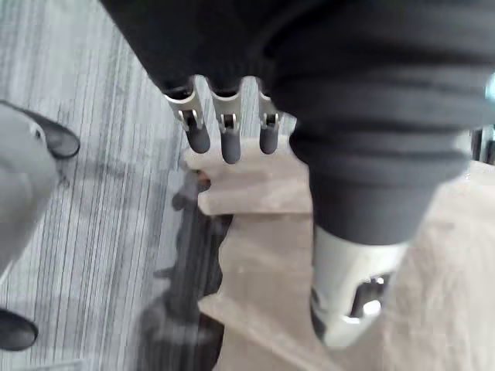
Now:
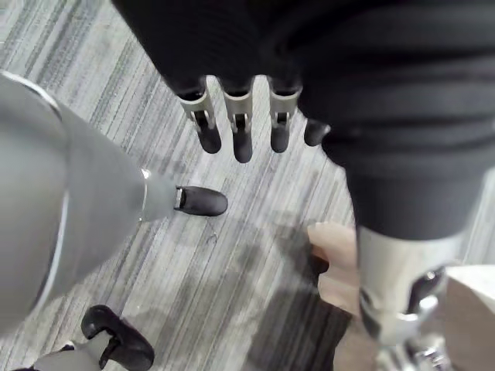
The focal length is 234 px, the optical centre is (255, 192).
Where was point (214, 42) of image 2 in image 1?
on the gripper
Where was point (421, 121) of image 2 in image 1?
on the gripper
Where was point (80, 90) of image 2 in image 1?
out of view
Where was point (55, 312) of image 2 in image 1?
out of view
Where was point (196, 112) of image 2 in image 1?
on the gripper
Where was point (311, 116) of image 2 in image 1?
on the gripper
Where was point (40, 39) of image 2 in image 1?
out of view
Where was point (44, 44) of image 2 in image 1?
out of view
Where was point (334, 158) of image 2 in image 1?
on the gripper
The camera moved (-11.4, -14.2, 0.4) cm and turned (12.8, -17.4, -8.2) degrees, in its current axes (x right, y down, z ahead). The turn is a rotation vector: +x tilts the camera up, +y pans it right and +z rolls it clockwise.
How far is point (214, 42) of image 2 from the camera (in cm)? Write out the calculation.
Match in image 1: it moves with the camera, so can't triangulate
Depth ~ 6.7 cm
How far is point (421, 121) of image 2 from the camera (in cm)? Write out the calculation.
Match in image 1: it moves with the camera, so can't triangulate
Depth ~ 5.6 cm
